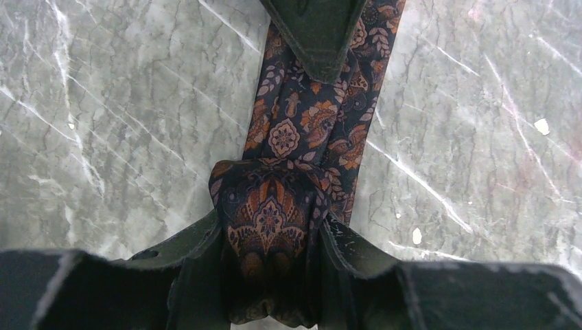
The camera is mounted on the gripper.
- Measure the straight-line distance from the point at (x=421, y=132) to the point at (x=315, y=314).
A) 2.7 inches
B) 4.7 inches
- B) 4.7 inches
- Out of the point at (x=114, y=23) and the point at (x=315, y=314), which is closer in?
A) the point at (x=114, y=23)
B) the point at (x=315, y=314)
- B) the point at (x=315, y=314)
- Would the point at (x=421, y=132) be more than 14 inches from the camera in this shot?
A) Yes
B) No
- B) No
